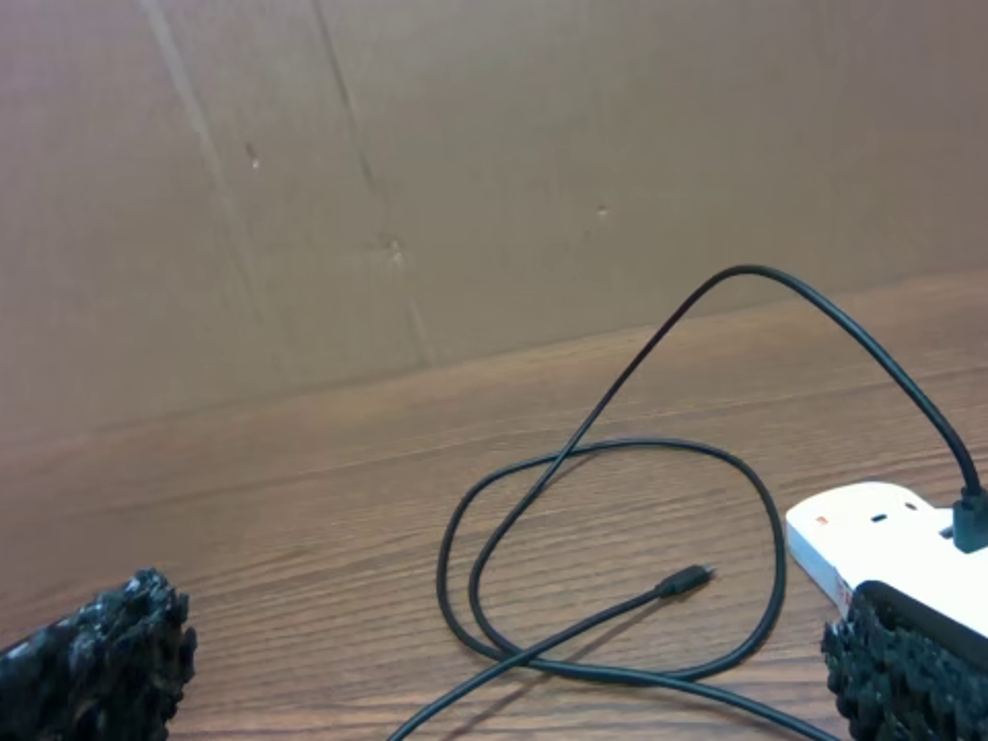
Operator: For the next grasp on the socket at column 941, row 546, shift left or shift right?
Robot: right
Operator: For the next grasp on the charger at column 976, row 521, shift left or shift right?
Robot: right
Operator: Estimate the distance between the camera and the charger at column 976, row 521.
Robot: about 0.236 m
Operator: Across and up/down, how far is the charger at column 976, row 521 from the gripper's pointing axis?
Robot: 0.161 m right, 0.077 m down
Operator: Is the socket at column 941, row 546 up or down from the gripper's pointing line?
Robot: down
